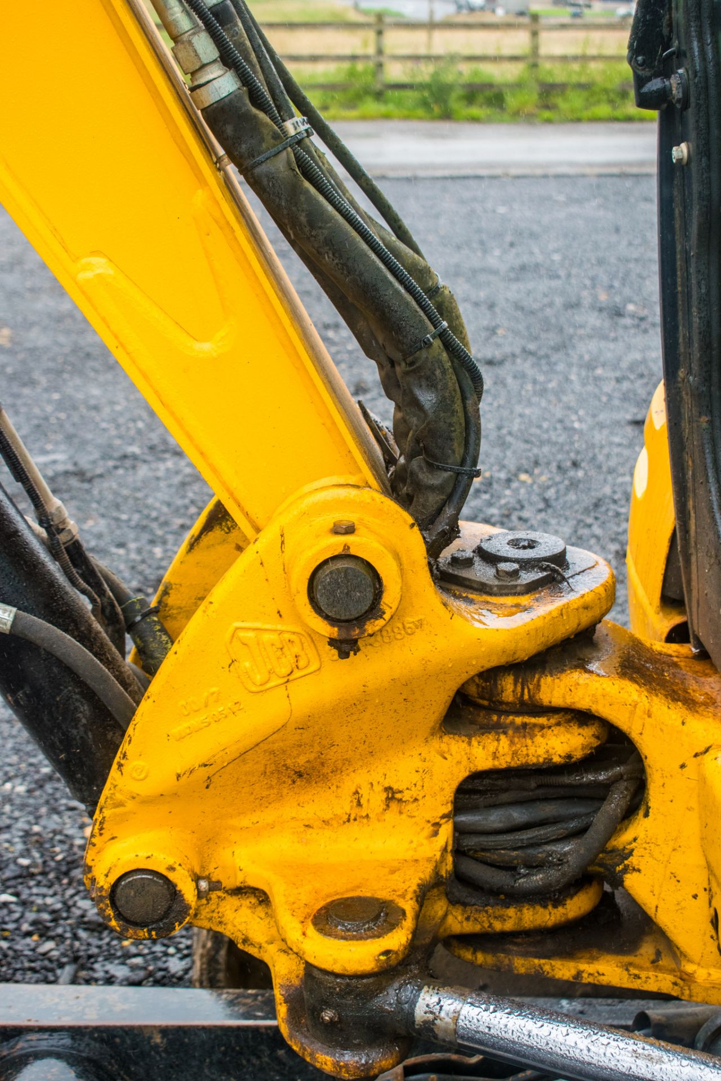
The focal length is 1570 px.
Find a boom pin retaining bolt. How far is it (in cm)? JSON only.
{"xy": [345, 588], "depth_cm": 129.6}
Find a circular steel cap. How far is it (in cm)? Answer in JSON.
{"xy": [358, 918], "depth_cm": 135.4}
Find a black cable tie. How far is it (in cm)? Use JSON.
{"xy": [280, 147], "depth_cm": 128.5}
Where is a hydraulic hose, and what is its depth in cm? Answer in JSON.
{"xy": [568, 865], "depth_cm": 140.6}
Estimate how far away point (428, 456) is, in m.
1.375
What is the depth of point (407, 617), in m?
1.345
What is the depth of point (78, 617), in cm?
146.9
